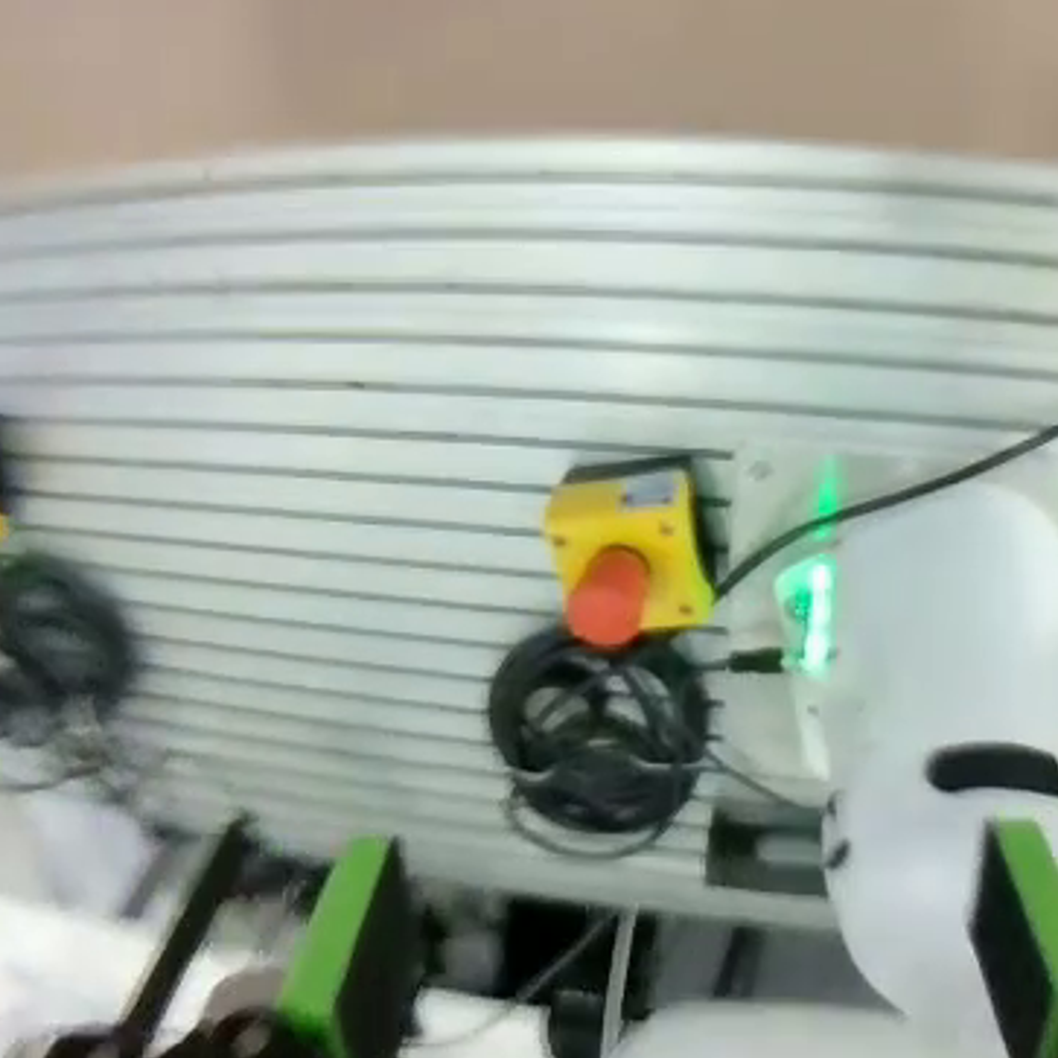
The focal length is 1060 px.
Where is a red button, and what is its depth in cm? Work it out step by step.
Location: (604, 610)
Edge pixels: (593, 645), (626, 549)
Apparent span = √((626 - 593)² + (645 - 549)²) = 102 px
Actual span ≈ 5.0 cm
Distance from the camera = focal length × actual span / apparent span = 1060 × 5.0 / 102 = 52.0 cm
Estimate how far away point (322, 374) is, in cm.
57.1
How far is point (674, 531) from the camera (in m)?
0.53
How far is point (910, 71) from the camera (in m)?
0.32
